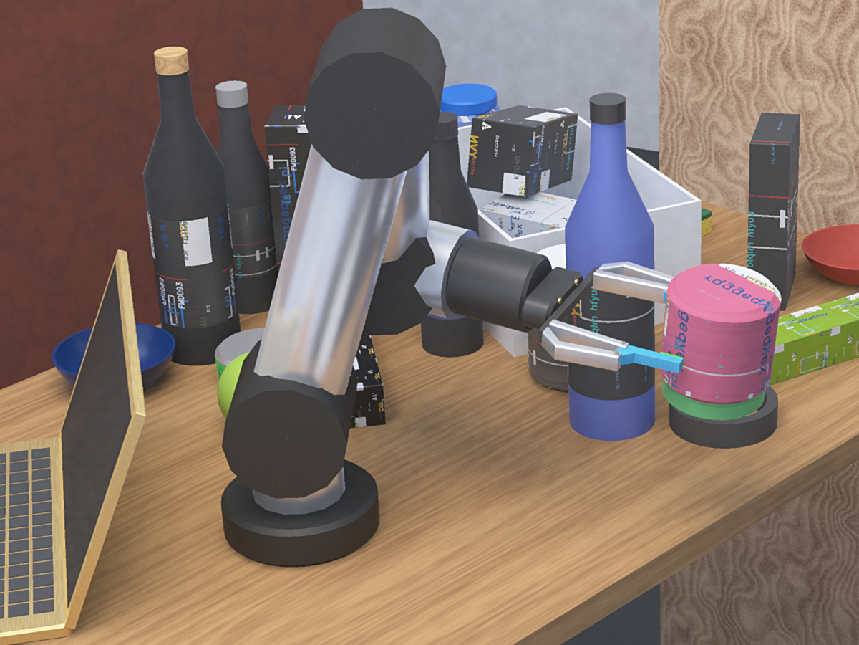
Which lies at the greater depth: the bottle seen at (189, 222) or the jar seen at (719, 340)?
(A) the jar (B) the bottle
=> (B) the bottle
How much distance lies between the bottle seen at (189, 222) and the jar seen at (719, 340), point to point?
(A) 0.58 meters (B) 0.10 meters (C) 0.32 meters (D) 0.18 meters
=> (A) 0.58 meters
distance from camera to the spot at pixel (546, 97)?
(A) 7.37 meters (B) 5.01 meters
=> (B) 5.01 meters
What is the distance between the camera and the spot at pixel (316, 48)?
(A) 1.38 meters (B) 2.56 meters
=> (B) 2.56 meters
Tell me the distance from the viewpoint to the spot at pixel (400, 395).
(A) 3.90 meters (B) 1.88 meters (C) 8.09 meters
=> (B) 1.88 meters
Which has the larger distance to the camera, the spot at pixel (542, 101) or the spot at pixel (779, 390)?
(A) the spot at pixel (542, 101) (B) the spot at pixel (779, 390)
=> (A) the spot at pixel (542, 101)
